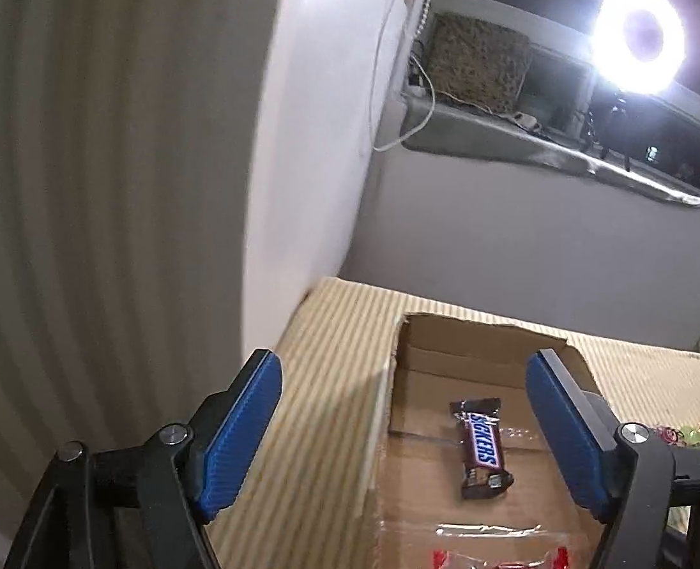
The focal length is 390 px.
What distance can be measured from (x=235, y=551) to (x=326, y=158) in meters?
0.337

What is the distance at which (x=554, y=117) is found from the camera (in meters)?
1.251

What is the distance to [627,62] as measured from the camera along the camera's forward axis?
625 mm

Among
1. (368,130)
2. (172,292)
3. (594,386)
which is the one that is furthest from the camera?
(368,130)

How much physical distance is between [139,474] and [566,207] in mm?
878

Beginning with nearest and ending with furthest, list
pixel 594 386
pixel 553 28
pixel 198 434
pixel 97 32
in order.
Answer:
1. pixel 198 434
2. pixel 97 32
3. pixel 594 386
4. pixel 553 28

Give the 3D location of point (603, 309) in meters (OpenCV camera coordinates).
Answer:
(0.643, 0.077, 0.853)

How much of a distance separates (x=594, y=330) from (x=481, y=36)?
1070 mm

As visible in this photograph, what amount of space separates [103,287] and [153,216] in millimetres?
80

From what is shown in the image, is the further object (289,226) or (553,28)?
(553,28)

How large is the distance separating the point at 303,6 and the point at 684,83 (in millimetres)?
1845

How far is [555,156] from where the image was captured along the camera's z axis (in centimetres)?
70.3

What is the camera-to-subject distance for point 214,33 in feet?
0.461

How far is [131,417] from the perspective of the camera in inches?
11.90

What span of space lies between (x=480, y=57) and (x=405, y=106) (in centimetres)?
73.4

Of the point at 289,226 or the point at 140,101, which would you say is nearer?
the point at 140,101

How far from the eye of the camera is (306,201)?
13.24 inches

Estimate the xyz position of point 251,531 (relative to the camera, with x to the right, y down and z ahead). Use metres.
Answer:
(-0.064, 0.149, 0.200)

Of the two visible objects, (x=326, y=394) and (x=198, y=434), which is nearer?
(x=198, y=434)

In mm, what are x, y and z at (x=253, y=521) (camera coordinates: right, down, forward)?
(-63, 146, 206)

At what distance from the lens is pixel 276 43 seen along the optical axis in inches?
5.71

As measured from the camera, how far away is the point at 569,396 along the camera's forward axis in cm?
8.4

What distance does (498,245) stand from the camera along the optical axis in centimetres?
82.6
